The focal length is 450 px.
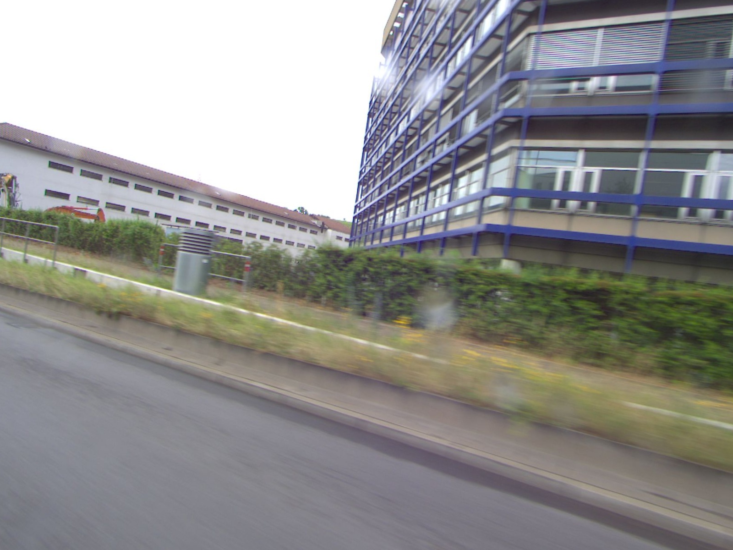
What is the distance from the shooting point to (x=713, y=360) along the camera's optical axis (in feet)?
29.2

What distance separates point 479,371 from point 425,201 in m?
18.8

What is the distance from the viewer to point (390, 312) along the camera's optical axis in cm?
1290

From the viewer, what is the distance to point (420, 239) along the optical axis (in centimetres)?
2319

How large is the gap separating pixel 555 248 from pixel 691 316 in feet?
21.0

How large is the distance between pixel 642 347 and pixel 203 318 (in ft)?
30.0

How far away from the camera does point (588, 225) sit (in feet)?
48.9

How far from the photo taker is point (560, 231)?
15.3 m

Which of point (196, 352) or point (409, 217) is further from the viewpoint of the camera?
point (409, 217)

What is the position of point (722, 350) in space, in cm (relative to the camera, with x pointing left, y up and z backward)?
(-692, -142, -881)

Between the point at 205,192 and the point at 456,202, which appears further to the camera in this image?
the point at 205,192

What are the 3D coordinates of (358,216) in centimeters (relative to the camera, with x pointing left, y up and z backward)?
(85, 594, -4822)

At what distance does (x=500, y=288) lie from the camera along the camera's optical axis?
1100cm

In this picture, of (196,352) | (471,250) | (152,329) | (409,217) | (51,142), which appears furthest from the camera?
(51,142)

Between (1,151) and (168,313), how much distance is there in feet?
190

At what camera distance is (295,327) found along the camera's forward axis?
8.17m

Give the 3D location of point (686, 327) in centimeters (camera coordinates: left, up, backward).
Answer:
(-641, -100, -909)

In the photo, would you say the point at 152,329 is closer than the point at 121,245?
Yes

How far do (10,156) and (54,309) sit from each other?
55.1 m

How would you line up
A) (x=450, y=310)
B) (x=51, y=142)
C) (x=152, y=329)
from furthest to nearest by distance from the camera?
(x=51, y=142) > (x=450, y=310) > (x=152, y=329)

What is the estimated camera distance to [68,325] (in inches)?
346

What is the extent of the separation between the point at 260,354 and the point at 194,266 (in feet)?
17.7

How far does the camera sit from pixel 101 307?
27.7 feet
